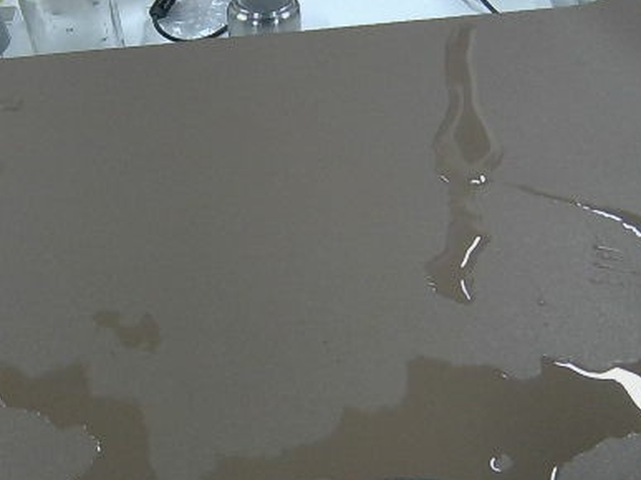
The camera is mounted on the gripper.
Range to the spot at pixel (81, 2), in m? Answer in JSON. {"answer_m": 0.473}
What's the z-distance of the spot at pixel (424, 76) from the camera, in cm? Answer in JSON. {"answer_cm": 41.9}
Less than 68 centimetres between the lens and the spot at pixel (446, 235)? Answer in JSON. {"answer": true}
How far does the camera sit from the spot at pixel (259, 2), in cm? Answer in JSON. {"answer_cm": 59.5}
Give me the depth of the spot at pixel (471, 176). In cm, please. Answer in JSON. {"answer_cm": 35.6}
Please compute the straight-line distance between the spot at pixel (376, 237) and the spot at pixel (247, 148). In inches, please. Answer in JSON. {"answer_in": 3.4}
